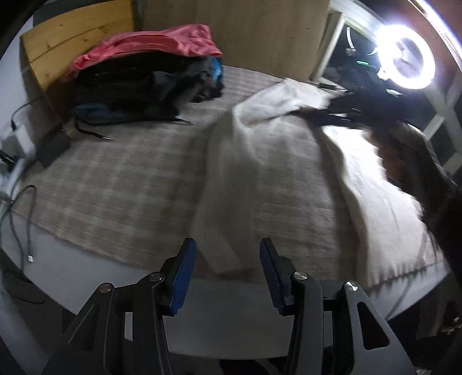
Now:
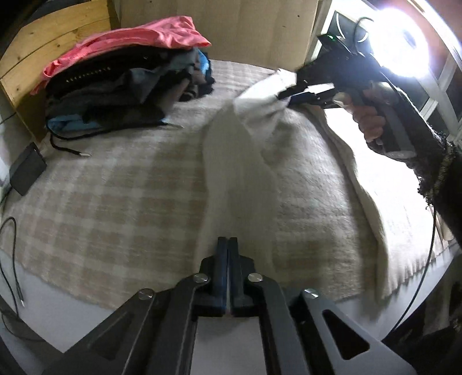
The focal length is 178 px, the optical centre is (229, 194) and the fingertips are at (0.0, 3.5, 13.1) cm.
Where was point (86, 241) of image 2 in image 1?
[103, 206]
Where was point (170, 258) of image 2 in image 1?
[172, 225]
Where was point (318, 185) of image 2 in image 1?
[305, 180]
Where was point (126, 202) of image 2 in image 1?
[141, 179]
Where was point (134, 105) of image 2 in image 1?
[154, 102]
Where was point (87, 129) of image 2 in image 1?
[111, 118]
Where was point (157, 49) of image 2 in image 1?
[176, 56]
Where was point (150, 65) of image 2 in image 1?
[170, 70]
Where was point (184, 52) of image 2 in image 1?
[199, 60]
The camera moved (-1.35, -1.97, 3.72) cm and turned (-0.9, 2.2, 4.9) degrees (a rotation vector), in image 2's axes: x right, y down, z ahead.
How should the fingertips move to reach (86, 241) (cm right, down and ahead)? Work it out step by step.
Same point in image 1: (103, 206)
Lens distortion: too large to triangulate
Depth ≈ 11.9 cm
Right of the camera ≈ -13.1 cm
Down from the camera ≈ 4.3 cm
Offset = (right, down, depth) - fingertips = (-13.1, 4.3, 11.9) - (0.0, 3.5, 13.1) = (-13.1, 0.8, -1.2) cm
Would the fingertips close on that exact spot? no
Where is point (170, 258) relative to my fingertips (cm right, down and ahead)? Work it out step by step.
Same point in image 1: (172, 225)
Lens distortion: too large to triangulate
Depth ≈ 12.8 cm
Right of the camera ≈ -4.6 cm
Down from the camera ≈ 5.0 cm
Offset = (right, down, depth) - fingertips = (-4.6, 5.0, 12.8) - (0.0, 3.5, 13.1) = (-4.6, 1.5, -0.3) cm
Would the fingertips close on that exact spot? maybe
